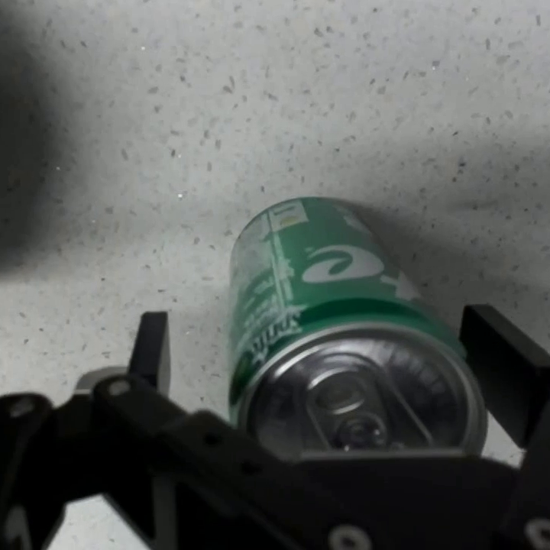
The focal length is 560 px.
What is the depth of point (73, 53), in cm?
19.2
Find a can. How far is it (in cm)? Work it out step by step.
Pixel: (353, 383)
Edge pixels: (229, 330), (443, 323)
Size in pixels = sqrt((443 - 229)^2 + (330 - 323)^2) = 214 px
Physical size: about 5.2 cm
Distance from the camera = focal length * physical size / size in pixels = 560 * 5.2 / 214 = 13.6 cm
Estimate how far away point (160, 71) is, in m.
0.193
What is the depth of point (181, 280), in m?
0.221
